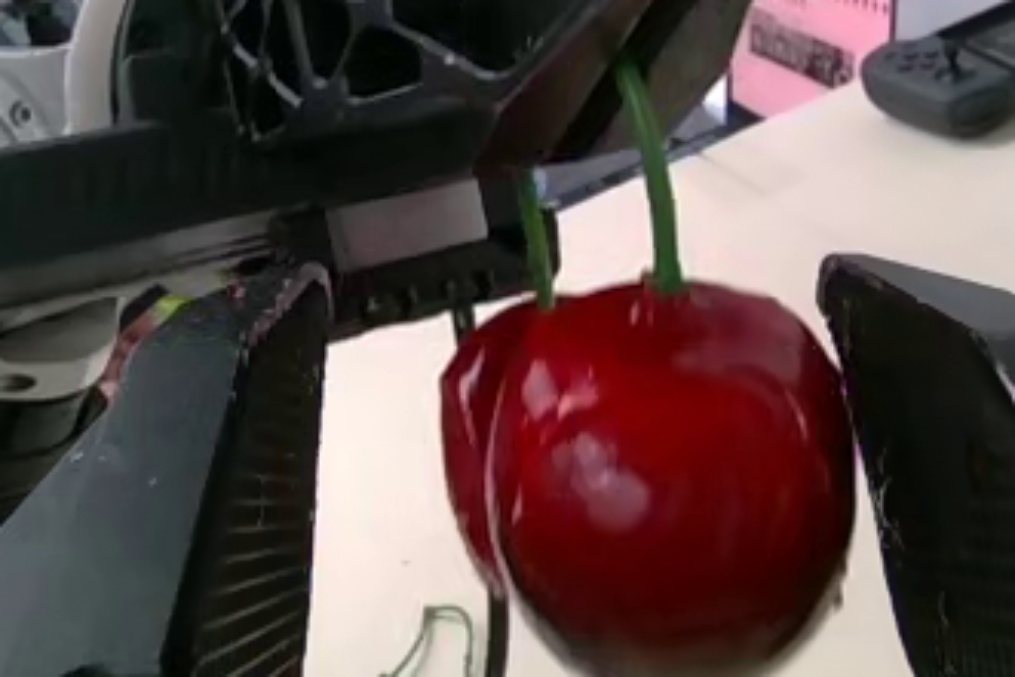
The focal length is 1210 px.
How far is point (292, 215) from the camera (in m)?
0.129
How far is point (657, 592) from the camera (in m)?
0.080
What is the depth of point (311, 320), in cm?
9.3
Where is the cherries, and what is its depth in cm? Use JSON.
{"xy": [657, 479], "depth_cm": 8.1}
